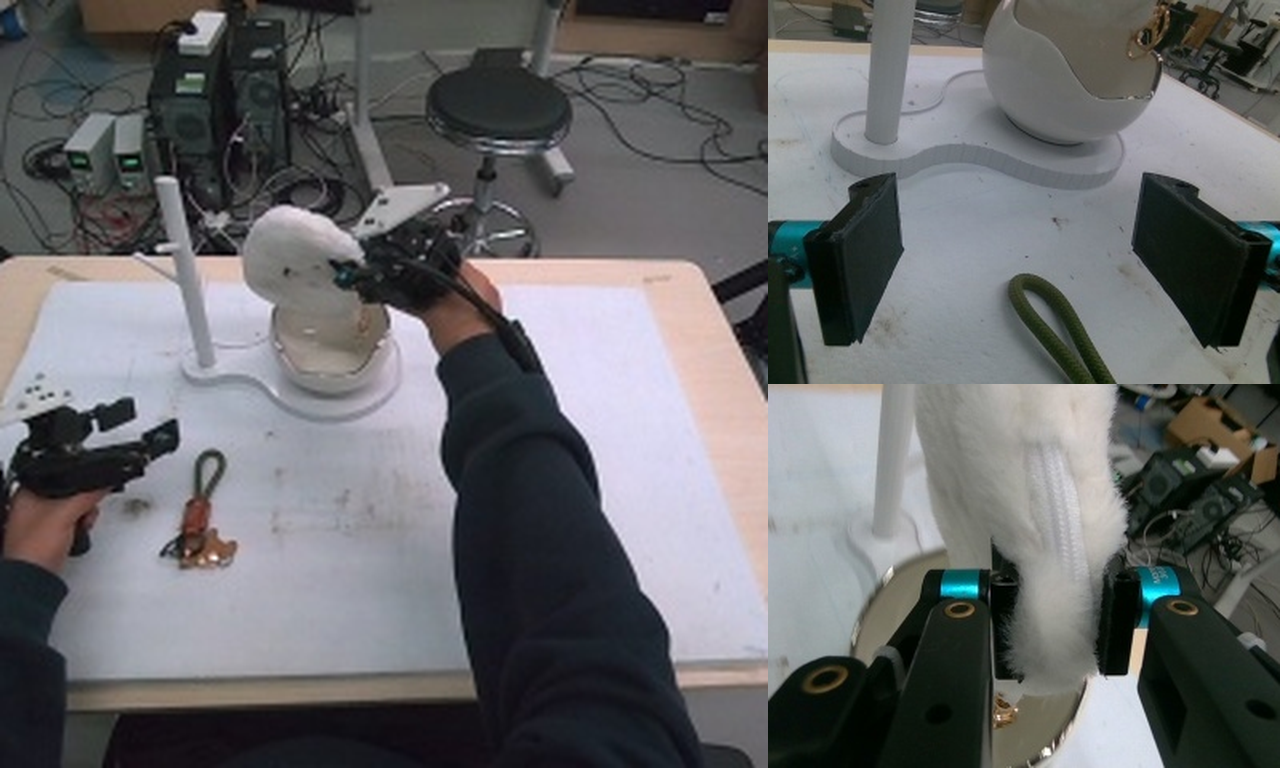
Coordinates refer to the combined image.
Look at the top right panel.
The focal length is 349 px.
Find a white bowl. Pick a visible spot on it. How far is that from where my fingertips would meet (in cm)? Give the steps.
Where the fingertips would meet: at (1016, 214), depth ≈ 11.4 cm
White bowl: at (1063, 96), depth ≈ 22.7 cm
Forward = object depth − fingertip depth = 22.7 − 11.4 = 11.3 cm
Right of the fingertips ≈ 4.0 cm
Down from the fingertips ≈ -7.0 cm
Distance = √(forward² + right² + down²) = √(11.3² + 4.0² + (-7.0)²) = 13.9 cm
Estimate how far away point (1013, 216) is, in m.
0.222
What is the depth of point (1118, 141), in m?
0.324
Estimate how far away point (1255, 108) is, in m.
3.413
